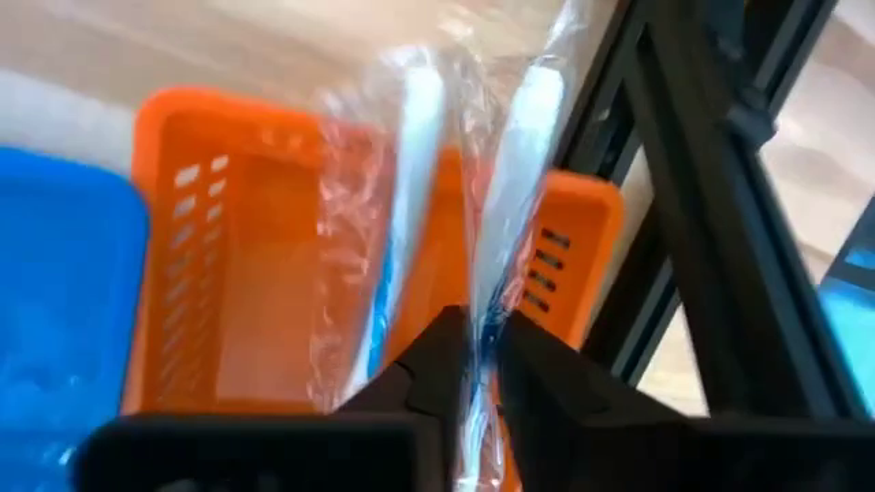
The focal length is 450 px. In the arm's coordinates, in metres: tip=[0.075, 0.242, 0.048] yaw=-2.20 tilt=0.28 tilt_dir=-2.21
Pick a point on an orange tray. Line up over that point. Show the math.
Orange tray: pixel (246, 260)
Going straight down, the gripper lands at: (421, 241)
Offset right in the image ≈ -0.060 m
Offset up in the image ≈ 0.001 m
Image right, in the arm's axes = (cos(yaw), sin(yaw)) = (cos(-2.20), sin(-2.20)) = (-0.589, -0.808)
Image up, in the arm's axes = (-sin(yaw), cos(yaw)) = (0.808, -0.589)
Move = offset right × image right + offset up × image up = -0.060 × (-0.589, -0.808) + 0.001 × (0.808, -0.589) = (0.036, 0.048) m
Target = tip + move = (0.075, 0.242) + (0.036, 0.048) = (0.111, 0.290) m
Distance to move = √(0.036² + 0.048²) = 0.060 m
Lined up already (within 0.02 m)? 0.060 ≥ 0.02, so no
